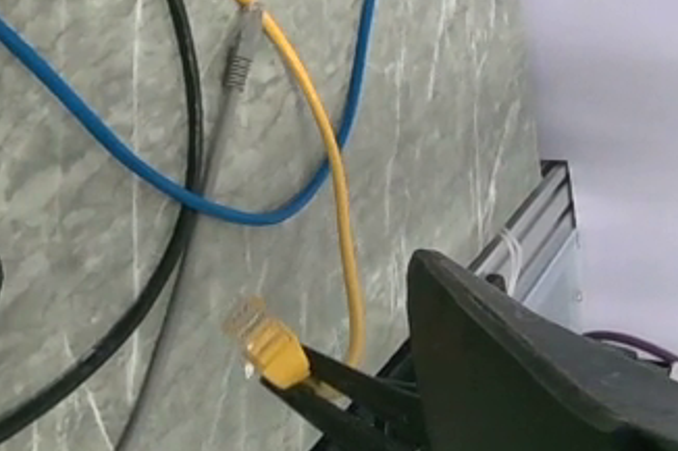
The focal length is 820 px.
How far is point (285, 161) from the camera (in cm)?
43.1
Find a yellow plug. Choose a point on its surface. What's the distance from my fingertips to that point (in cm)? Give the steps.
Where the fingertips would meet: at (197, 262), depth: about 14.9 cm
Yellow plug: at (267, 341), depth: about 21.1 cm
Forward = object depth - fingertip depth = 21.1 - 14.9 = 6.2 cm
Right of the fingertips: about 1.6 cm
Down from the fingertips: about 2.8 cm
Total distance = sqrt(forward^2 + right^2 + down^2) = sqrt(6.2^2 + 1.6^2 + 2.8^2) = 7.0 cm
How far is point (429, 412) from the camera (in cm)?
13.1
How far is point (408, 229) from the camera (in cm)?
53.5
